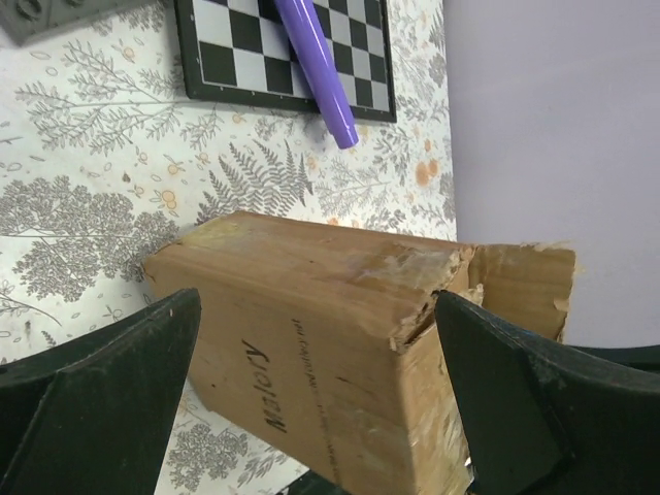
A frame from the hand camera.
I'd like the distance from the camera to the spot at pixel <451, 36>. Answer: About 748 millimetres
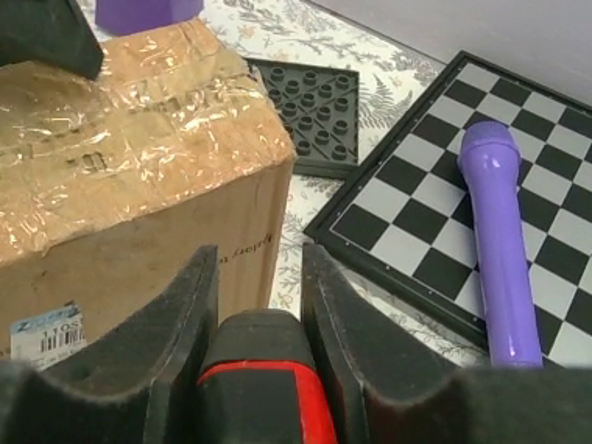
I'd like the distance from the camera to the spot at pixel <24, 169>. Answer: About 230 millimetres
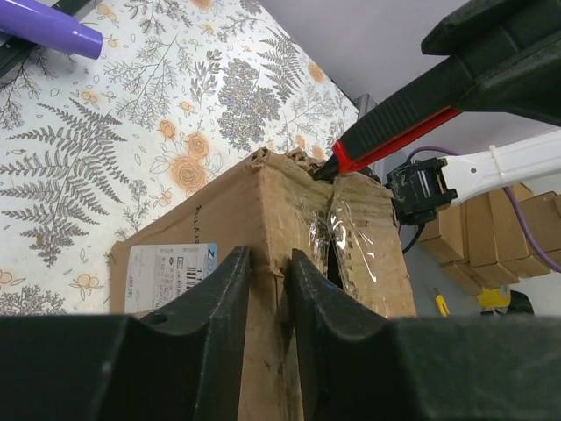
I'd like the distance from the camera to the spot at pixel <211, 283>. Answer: About 100 millimetres
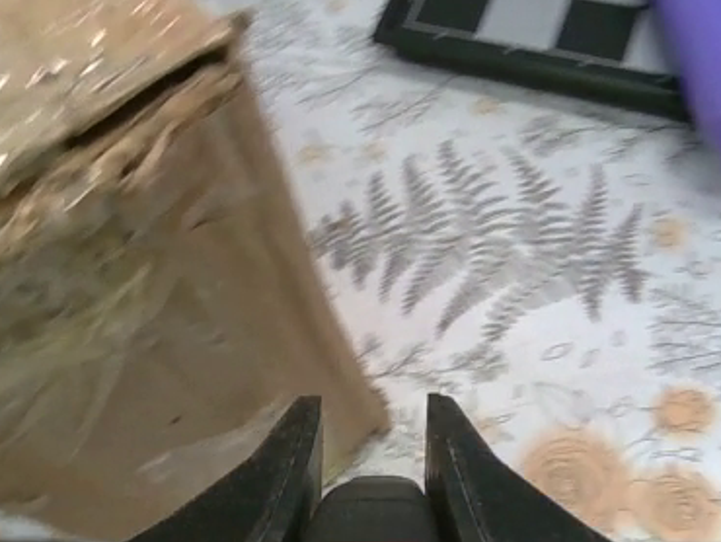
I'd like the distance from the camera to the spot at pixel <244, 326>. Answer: About 185 millimetres
